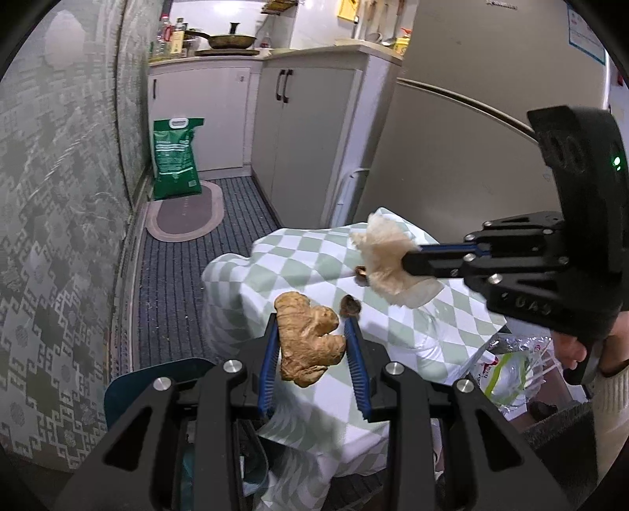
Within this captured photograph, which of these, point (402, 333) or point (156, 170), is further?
point (156, 170)

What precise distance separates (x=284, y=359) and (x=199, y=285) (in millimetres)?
748

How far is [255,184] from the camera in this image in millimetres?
1313

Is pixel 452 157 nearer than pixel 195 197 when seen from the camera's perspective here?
Yes

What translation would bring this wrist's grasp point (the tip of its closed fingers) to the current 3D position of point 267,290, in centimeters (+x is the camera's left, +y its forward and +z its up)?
(4.1, 9.1, 0.7)

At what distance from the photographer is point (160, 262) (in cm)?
77.4

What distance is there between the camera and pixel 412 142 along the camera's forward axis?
403 mm

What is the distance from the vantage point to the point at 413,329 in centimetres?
22.0

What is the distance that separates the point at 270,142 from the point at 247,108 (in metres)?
0.359

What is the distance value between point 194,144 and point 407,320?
1323 mm

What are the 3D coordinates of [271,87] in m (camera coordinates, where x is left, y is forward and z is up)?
(0.177, 0.848, 0.752)

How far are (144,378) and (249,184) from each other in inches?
47.12

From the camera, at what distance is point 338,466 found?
120mm

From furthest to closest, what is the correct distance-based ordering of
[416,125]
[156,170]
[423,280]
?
[156,170], [416,125], [423,280]

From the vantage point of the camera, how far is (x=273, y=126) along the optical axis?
89.2 cm

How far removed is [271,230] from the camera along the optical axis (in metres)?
1.026

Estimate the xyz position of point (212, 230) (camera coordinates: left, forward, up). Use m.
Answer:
(0.422, 0.963, 0.128)

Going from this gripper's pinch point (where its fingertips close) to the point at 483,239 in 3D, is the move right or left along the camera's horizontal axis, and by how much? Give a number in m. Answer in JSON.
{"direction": "right", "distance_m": 0.116}

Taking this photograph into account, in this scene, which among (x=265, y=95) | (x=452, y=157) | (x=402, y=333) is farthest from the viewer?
(x=265, y=95)

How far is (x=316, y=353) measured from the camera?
4.05 inches

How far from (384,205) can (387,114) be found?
0.212 metres

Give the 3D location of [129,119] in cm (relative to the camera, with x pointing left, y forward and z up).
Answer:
(80.2, 69.4, 62.0)

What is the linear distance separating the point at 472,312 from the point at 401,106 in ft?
1.337

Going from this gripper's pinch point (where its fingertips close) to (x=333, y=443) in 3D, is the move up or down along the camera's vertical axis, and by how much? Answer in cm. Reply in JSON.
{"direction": "down", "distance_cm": 9.1}

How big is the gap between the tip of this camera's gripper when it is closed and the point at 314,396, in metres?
0.068

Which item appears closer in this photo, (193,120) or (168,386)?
(168,386)

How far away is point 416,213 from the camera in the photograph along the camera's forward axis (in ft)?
1.476
